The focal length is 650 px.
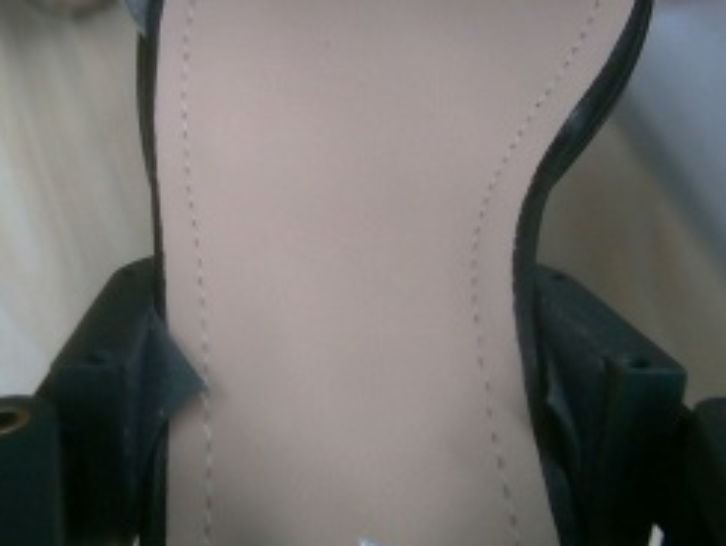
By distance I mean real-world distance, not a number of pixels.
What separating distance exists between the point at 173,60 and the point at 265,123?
1.6cm

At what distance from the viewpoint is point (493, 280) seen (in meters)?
0.09

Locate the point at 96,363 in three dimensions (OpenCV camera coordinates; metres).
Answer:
(-0.030, 0.010, 0.070)

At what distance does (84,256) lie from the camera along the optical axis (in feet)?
0.66

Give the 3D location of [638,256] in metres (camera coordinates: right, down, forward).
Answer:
(0.089, -0.006, 0.224)

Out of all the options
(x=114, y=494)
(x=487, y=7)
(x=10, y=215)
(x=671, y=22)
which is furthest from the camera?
(x=671, y=22)

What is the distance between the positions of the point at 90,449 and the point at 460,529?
0.04 metres

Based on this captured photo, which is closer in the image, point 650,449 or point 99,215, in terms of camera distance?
point 650,449

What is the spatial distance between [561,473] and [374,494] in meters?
0.02

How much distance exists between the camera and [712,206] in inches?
8.88

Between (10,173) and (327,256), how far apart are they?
16.9 cm

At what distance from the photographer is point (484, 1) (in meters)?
0.09

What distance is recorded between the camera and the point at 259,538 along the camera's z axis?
7.8 centimetres

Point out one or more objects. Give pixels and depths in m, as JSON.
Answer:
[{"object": "beige insole", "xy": [345, 200], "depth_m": 0.086}]

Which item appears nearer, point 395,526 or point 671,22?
point 395,526

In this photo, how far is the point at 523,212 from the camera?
88mm

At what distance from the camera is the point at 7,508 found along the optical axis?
53 millimetres

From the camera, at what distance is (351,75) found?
3.48 inches
